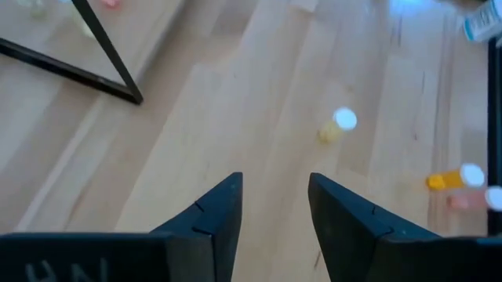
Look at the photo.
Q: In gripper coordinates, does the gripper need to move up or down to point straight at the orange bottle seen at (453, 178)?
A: Down
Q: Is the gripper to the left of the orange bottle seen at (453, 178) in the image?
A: Yes
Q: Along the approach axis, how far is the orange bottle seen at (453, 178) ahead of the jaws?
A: 196 millimeters
